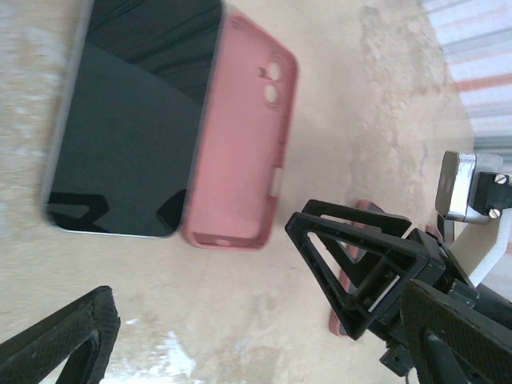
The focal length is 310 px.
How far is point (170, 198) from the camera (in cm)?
17.2
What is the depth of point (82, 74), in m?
0.135
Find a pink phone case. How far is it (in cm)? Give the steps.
Pixel: (232, 207)
Endpoints: (223, 248), (264, 32)
Apparent size = √((264 − 223)² + (248 − 32)²) = 220 px
Actual size ≈ 15.5 cm
Depth = focal length × actual size ÷ apparent size = 310 × 15.5 ÷ 220 = 21.8 cm
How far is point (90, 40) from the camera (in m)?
0.137
